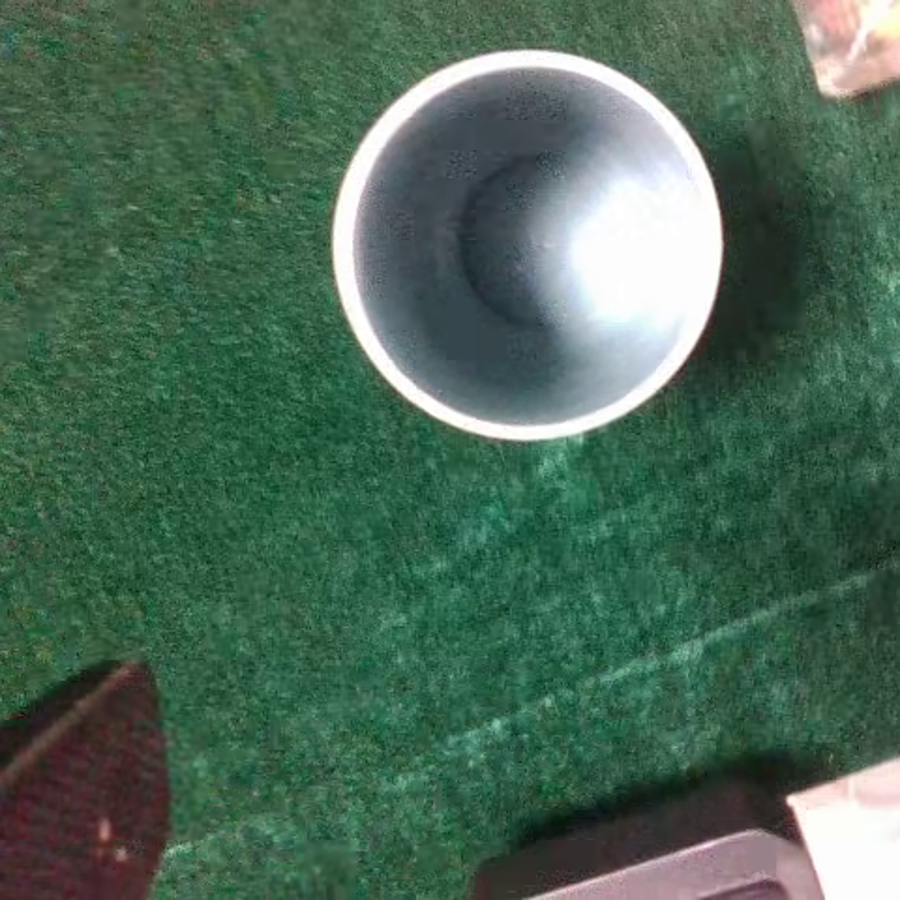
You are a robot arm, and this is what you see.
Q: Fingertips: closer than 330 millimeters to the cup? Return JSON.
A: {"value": true}
